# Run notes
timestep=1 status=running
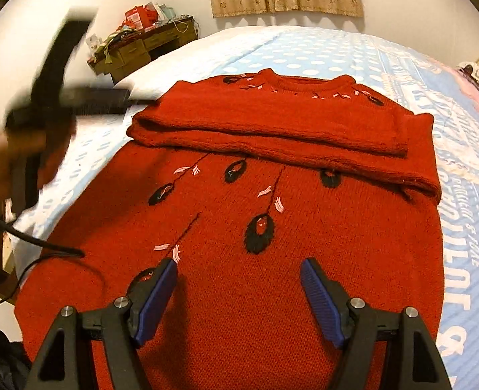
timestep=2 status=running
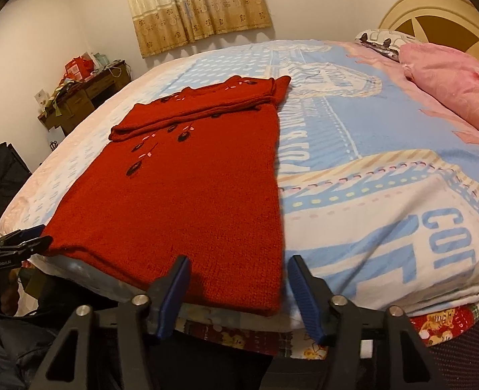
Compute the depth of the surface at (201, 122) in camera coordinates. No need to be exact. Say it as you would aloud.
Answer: Three hundred twenty-nine millimetres.
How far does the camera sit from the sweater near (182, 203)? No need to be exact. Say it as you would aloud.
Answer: One hundred seventy-five millimetres.
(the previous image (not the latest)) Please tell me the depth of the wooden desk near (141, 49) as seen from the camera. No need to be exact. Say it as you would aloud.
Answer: One thousand four hundred two millimetres.
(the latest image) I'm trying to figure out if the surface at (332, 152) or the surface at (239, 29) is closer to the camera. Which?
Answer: The surface at (332, 152).
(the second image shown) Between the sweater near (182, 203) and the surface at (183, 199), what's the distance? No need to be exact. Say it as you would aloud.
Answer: Five millimetres.
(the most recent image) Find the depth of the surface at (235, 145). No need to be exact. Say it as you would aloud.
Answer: Two hundred thirty-four millimetres.
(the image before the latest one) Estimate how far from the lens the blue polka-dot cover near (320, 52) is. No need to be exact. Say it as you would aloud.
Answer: Four hundred thirty-two millimetres.
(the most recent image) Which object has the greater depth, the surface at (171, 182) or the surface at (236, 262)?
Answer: The surface at (171, 182).
